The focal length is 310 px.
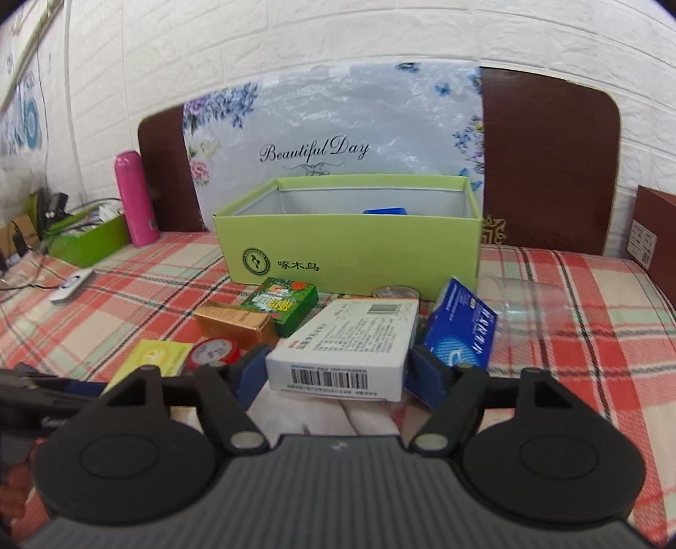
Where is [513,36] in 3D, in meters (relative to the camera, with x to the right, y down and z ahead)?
(0.233, -0.314, 0.278)

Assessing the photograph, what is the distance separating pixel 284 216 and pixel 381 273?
0.108 m

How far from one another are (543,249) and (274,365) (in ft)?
1.312

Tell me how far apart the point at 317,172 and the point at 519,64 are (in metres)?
0.335

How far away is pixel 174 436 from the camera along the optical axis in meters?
0.052

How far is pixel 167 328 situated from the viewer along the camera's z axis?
11.94 inches

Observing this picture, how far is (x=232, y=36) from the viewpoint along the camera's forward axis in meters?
0.391

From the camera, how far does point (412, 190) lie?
398 millimetres

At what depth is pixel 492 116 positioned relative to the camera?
1.083 feet

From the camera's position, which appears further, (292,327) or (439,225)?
(292,327)

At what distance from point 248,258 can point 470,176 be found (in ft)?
0.980

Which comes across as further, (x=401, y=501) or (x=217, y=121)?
(x=217, y=121)

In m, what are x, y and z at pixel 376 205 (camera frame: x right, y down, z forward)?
(0.052, -0.093, 0.423)

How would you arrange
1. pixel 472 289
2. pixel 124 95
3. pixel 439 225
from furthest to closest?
pixel 124 95 → pixel 472 289 → pixel 439 225

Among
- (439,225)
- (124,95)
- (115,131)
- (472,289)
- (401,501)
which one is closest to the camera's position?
(401,501)

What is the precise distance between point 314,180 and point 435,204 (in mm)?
173

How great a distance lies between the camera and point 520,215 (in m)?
0.375

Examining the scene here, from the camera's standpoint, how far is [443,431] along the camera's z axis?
0.060 metres

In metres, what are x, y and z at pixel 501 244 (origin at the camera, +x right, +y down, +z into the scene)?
(0.232, -0.041, 0.404)

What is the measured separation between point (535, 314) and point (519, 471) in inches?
10.73

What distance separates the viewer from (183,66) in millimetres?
439

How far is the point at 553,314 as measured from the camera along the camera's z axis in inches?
10.13

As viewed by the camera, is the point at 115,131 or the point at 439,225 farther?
the point at 115,131
